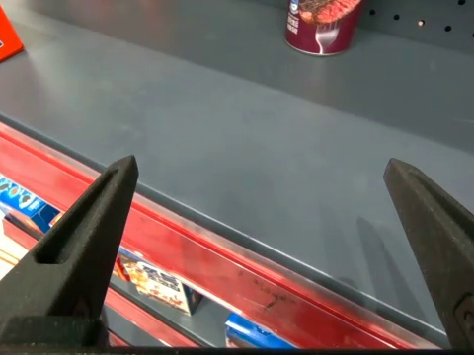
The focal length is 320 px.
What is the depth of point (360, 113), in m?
0.287
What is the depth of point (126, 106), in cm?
29.0
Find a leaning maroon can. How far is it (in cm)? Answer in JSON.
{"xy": [321, 24], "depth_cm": 33.6}
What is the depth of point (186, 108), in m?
0.287
